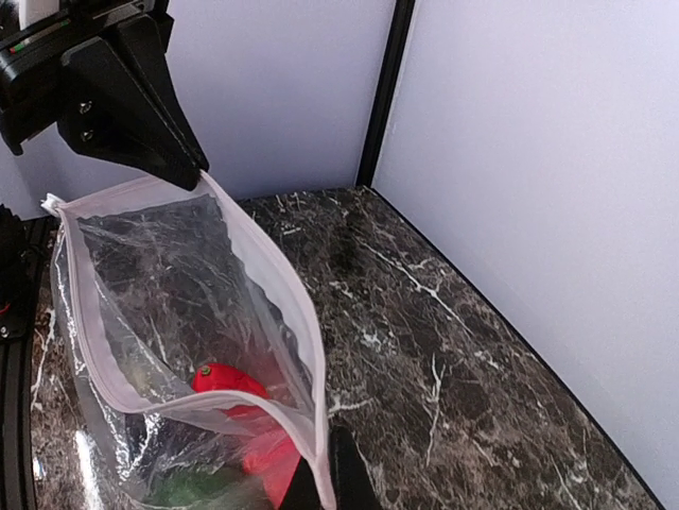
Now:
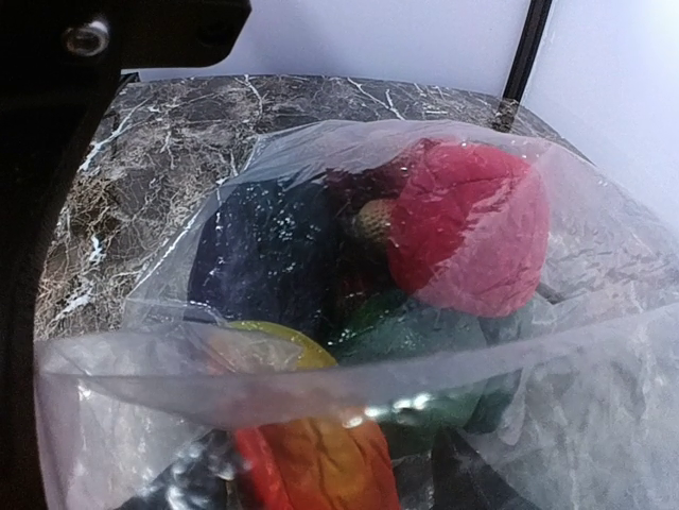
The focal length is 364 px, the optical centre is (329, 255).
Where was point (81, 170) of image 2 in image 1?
[50, 340]
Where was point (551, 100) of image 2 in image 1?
[394, 184]
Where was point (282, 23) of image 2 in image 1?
hidden
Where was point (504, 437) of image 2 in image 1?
hidden
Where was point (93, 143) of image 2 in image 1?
[48, 311]
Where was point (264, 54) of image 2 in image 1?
hidden
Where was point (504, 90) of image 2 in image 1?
[357, 175]
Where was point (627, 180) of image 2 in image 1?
[455, 252]
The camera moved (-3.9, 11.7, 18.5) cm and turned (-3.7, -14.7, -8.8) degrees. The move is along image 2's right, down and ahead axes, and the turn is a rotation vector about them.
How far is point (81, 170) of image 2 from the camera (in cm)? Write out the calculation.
In image 1: (50, 340)
Lens distortion: too large to triangulate
Depth ≈ 28.6 cm
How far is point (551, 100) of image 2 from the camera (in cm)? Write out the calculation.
In image 1: (394, 184)
Lens distortion: too large to triangulate
Depth ≈ 55.2 cm
